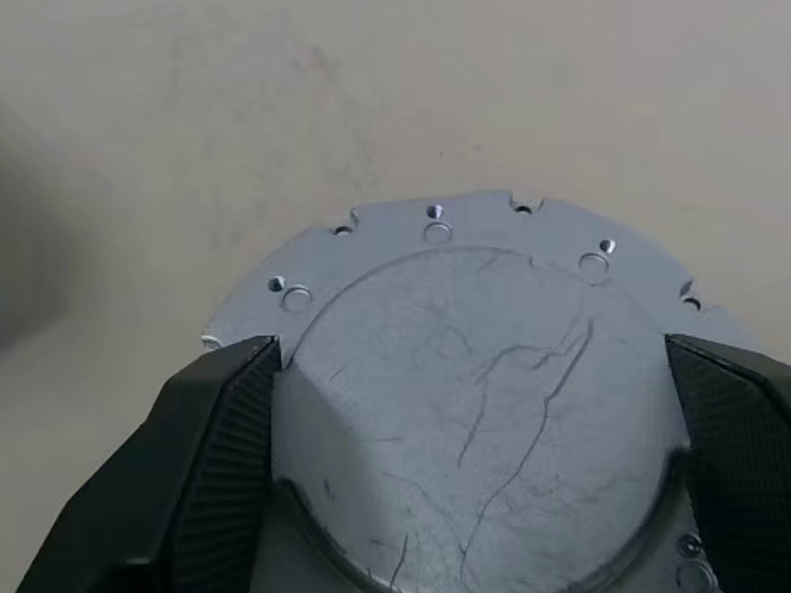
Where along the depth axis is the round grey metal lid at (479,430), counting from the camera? 9.2 centimeters.
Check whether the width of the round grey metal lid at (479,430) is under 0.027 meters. No.
